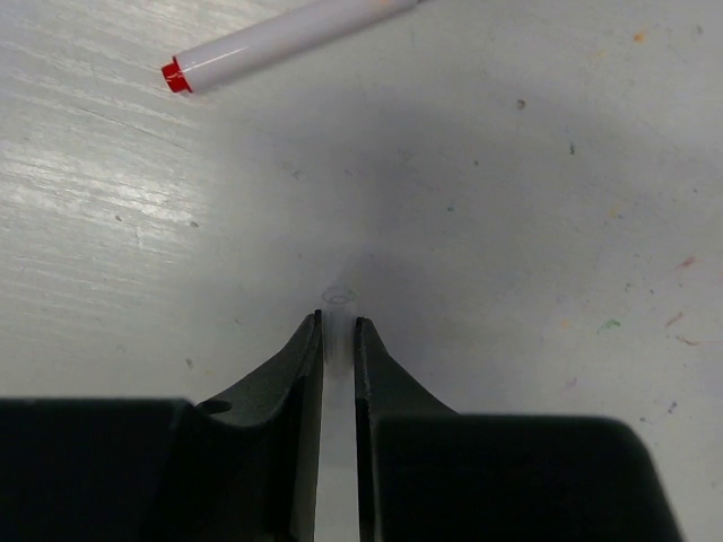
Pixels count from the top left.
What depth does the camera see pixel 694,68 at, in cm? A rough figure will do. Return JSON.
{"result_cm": 15}
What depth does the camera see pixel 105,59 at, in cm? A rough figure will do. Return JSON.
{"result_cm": 12}
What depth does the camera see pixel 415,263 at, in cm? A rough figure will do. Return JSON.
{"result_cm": 16}
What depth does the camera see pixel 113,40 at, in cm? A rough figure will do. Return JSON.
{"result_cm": 12}
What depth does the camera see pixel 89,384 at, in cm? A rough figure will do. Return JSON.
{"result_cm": 15}
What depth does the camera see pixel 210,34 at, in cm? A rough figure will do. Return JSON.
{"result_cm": 12}
